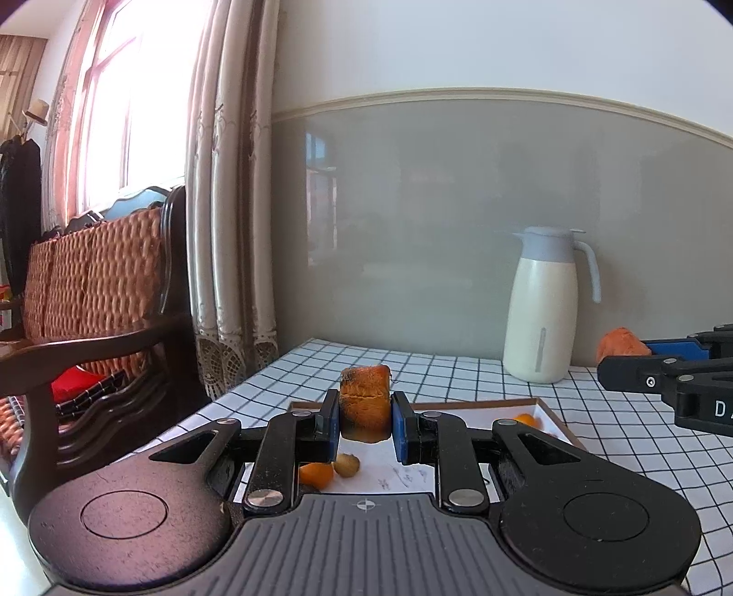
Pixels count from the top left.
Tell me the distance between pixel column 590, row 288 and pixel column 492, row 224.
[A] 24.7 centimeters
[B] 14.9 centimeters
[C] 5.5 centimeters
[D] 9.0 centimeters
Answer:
[A]
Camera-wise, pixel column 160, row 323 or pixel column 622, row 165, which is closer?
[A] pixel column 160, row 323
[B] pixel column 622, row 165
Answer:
[B]
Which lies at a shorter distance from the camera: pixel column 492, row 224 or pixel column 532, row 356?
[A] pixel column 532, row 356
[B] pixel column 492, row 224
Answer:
[A]
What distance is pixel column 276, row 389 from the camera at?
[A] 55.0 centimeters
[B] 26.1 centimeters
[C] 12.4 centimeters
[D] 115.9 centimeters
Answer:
[A]
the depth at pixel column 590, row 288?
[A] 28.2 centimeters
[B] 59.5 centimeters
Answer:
[B]
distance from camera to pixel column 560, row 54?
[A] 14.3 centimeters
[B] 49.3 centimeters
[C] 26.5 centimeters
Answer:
[B]
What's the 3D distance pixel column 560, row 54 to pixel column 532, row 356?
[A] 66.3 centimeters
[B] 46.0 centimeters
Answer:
[A]
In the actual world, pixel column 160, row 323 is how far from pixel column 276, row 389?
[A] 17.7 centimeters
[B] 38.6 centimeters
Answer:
[B]
